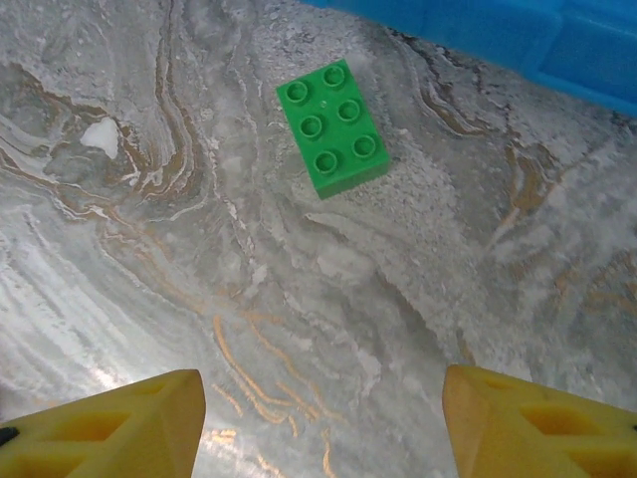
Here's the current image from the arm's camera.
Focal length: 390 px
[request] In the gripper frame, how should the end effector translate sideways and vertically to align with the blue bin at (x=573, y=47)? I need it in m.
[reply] The in-plane displacement from the gripper axis to the blue bin at (x=573, y=47) amounts to 0.082 meters to the right and 0.075 meters up.
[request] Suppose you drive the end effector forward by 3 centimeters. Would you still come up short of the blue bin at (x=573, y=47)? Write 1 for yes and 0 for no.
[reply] 1
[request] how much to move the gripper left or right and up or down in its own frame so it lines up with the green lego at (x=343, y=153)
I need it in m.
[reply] The gripper should go 0.009 meters to the right and 0.037 meters up.
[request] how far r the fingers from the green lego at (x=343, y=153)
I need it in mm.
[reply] About 93 millimeters straight-line.
